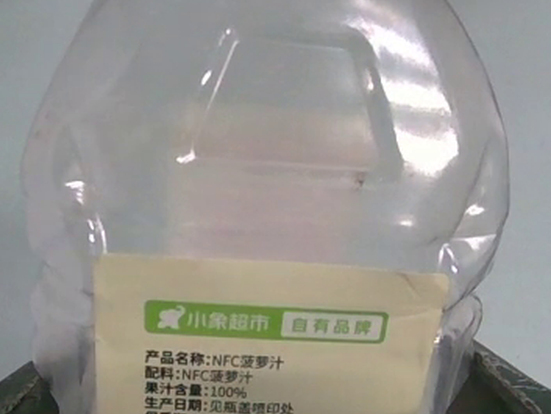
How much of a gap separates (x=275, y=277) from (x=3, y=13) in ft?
1.30

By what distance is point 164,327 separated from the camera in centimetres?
9.7

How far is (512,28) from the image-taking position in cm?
35.3

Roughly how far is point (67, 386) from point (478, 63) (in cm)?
30.2

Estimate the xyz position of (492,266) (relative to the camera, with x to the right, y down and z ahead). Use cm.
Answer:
(10.5, 2.9, 32.3)

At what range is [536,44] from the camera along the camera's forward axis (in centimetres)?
34.7

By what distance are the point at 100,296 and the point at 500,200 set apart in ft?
0.89

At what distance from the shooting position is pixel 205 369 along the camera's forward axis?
0.327 ft

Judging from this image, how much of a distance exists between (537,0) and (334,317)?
0.31 metres

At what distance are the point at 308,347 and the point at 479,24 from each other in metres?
0.30

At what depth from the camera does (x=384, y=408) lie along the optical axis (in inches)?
4.10

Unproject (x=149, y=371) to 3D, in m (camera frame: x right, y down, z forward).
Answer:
(-0.019, 0.025, 0.099)

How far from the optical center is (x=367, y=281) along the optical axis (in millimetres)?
97

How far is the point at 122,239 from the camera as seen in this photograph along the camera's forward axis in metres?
0.10

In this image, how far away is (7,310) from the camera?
0.38 metres

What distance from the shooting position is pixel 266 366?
10.0 cm

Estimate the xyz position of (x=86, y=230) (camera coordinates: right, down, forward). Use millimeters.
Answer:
(-28, 4, 99)
